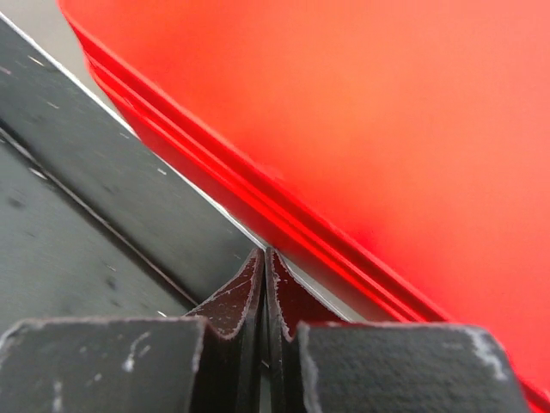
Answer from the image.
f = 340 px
Q: Could you estimate how far pixel x=397, y=228 is from the camera? In inches, please. No need to be exact.
A: ~5 in
Q: Need depth of pixel x=70, y=289 from the camera. In inches, please. No need to be exact.
A: ~5 in
Q: Compute the depth of pixel x=381, y=199 in camera coordinates. In inches, please. No need to be exact.
A: ~5 in
Q: How distant is pixel x=323, y=70 from pixel x=381, y=199? In inches, please. No need to be exact.
A: ~2 in
Q: camera to pixel x=99, y=179 distance pls
In inches, please. No need to be exact.
A: ~6 in
